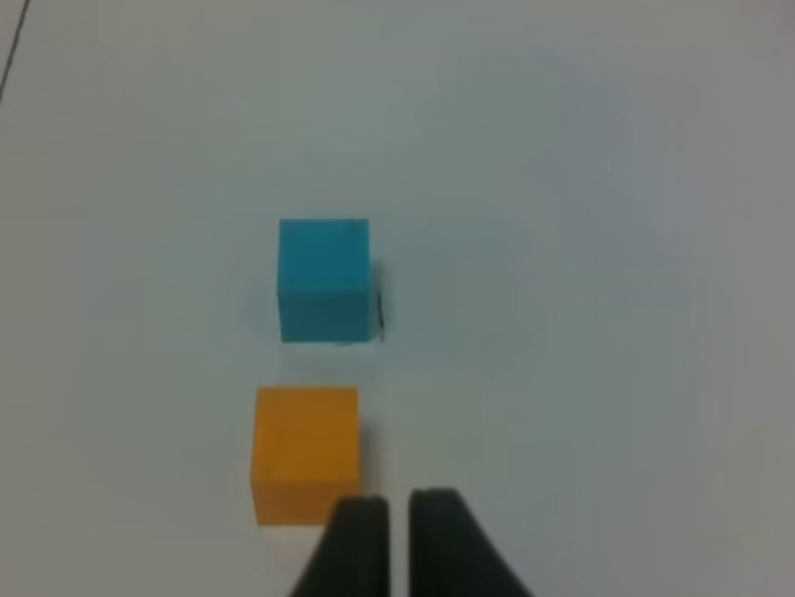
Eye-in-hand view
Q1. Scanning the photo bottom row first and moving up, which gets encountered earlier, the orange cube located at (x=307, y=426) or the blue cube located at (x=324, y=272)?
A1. the orange cube

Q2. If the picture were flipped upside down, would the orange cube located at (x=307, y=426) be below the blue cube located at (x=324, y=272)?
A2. no

